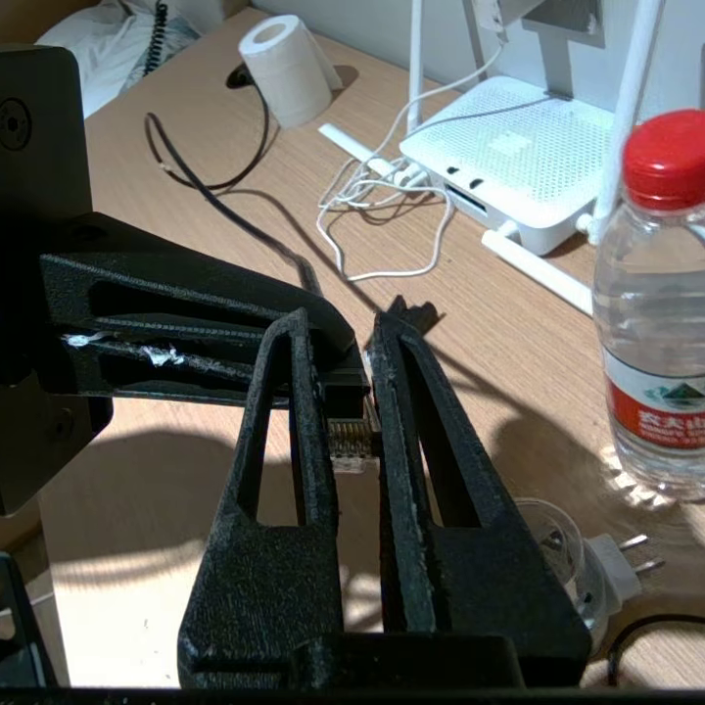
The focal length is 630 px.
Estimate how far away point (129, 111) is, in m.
0.968
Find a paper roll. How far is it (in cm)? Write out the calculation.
Position in the image: (283, 69)
Edges: (258, 87), (323, 51)
Apparent size = √((323 - 258)² + (87 - 51)²) = 74 px
Real size ≈ 8.3 cm
Distance = focal length · real size / apparent size = 630 · 8.3 / 74 = 70.7 cm
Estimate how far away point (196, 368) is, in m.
0.157
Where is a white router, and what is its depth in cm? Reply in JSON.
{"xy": [512, 163], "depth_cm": 50.0}
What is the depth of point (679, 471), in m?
0.305
